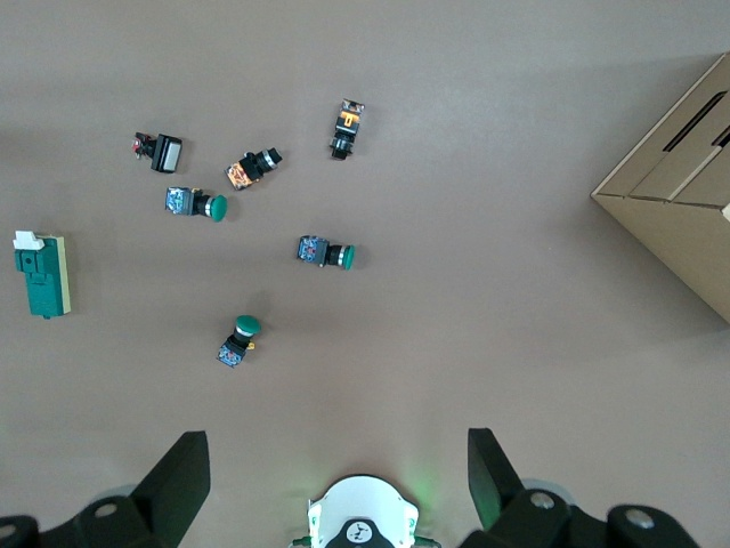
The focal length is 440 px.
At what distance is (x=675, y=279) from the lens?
0.653 m

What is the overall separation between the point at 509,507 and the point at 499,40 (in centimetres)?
62.4

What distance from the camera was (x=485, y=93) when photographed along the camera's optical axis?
0.602 meters

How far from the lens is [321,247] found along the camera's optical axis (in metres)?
0.630

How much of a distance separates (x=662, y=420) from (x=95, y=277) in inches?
36.61

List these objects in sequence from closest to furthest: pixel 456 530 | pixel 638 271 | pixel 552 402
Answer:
pixel 638 271 < pixel 552 402 < pixel 456 530

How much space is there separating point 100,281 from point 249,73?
0.390 meters

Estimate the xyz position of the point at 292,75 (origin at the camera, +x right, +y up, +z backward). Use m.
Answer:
(-0.103, 0.275, -0.604)

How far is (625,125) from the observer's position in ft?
1.984

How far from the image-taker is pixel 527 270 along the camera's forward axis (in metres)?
0.657

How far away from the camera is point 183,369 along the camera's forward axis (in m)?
0.713

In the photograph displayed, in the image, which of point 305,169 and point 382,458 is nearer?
point 305,169

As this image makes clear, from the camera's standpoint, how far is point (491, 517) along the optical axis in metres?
0.119

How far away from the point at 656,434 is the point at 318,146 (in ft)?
2.307

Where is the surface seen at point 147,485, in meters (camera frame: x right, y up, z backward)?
(-0.058, -0.056, -0.116)

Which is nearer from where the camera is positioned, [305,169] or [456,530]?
[305,169]

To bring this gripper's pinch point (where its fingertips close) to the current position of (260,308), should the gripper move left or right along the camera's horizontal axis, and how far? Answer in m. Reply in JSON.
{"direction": "left", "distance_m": 0.155}

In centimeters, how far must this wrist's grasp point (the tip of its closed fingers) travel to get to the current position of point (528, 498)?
7.7

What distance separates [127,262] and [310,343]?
0.308 metres

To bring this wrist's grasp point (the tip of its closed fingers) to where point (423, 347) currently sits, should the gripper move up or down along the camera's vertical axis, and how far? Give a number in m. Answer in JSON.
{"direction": "down", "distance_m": 0.053}

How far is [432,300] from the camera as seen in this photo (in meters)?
0.673

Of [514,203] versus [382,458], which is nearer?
[514,203]

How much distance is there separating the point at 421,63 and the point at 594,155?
0.274m

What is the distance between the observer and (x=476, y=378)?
701mm

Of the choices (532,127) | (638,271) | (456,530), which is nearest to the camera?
(532,127)

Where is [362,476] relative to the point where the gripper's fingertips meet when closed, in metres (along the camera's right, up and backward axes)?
(0.001, -0.282, -0.585)

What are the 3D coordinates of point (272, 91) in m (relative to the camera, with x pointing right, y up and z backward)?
(-0.133, 0.255, -0.610)
